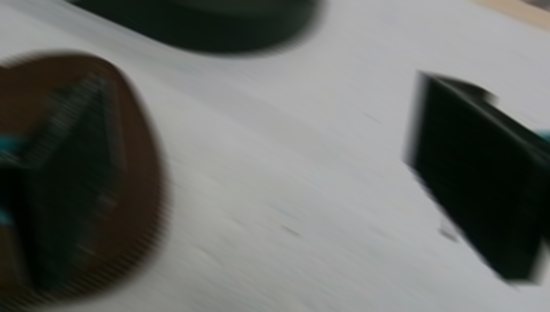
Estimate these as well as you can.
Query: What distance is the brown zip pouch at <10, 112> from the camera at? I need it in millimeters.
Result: Approx. 159 mm.
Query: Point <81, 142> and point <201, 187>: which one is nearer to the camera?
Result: Point <81, 142>.
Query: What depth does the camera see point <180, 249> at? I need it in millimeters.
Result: Approx. 171 mm.
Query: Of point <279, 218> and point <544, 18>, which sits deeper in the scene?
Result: Point <544, 18>.
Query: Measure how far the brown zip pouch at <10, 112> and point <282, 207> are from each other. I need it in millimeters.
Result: Approx. 120 mm.
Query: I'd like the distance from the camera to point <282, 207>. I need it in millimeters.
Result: Approx. 193 mm.
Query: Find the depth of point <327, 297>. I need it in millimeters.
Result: Approx. 173 mm.
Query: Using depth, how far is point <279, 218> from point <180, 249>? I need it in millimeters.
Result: Approx. 45 mm.
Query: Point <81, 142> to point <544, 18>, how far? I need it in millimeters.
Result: Approx. 417 mm.
